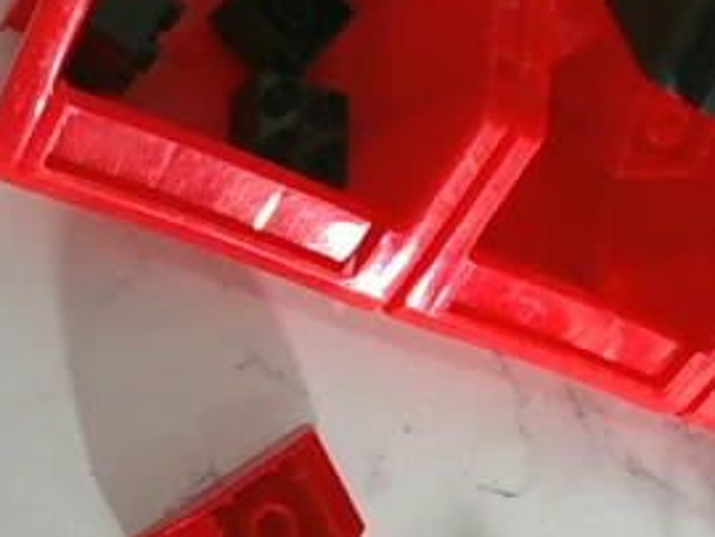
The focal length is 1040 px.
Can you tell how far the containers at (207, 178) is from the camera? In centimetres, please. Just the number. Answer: 26.2
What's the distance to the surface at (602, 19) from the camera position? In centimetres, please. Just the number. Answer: 41.3
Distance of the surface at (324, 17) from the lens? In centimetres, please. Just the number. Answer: 31.9
